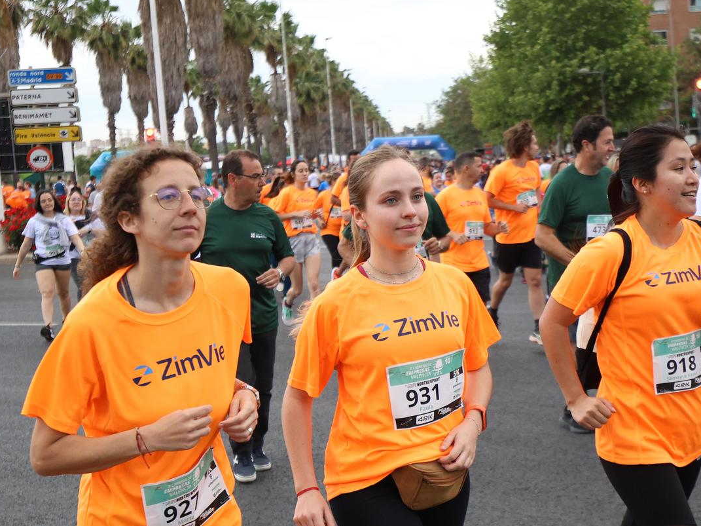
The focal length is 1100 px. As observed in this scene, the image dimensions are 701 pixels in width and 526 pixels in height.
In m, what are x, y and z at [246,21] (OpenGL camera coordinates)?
(-4.87, 11.40, -53.54)

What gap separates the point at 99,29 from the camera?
55.3 m

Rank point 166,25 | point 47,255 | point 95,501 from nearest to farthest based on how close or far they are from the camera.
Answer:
point 95,501
point 47,255
point 166,25

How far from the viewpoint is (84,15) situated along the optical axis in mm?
54404

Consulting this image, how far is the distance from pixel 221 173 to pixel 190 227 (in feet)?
12.3

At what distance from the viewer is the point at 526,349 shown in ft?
34.1

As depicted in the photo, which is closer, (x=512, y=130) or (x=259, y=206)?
(x=259, y=206)

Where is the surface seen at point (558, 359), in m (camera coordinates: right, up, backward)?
(0.69, -0.32, -3.62)

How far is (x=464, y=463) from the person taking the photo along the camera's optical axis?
300 cm

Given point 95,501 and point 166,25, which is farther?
point 166,25

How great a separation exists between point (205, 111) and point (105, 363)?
49.5 metres

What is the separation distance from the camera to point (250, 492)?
6.50m

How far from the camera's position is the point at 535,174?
10.5 meters

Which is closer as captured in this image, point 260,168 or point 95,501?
point 95,501

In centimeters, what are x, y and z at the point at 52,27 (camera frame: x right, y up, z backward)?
(-1367, 1080, -5286)

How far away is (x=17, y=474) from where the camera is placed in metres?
7.20

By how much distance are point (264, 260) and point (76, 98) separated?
23001mm

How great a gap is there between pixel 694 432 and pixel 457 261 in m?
6.41

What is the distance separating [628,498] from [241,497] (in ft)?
11.0

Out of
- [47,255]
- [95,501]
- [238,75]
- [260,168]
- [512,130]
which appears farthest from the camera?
[238,75]

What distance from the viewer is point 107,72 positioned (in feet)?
184

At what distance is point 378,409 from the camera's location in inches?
120

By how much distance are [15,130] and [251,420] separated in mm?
27510
